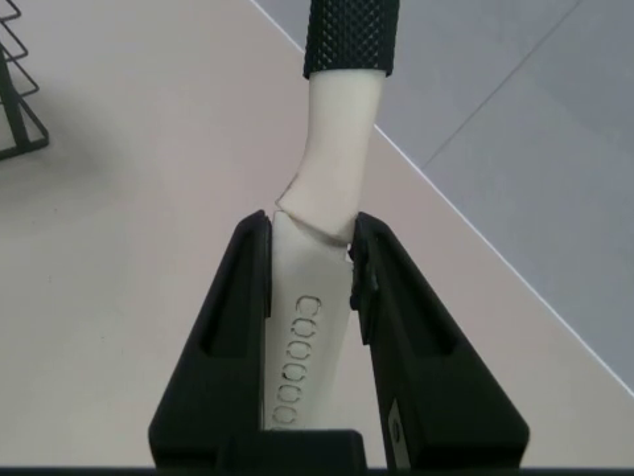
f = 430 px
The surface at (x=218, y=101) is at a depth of 19.9 inches.
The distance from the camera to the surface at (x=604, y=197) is 18.4 inches.
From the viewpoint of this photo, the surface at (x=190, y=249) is 15.4 inches away.
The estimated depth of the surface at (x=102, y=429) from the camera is 11.5 inches.
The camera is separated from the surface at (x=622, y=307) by 20.5 inches.
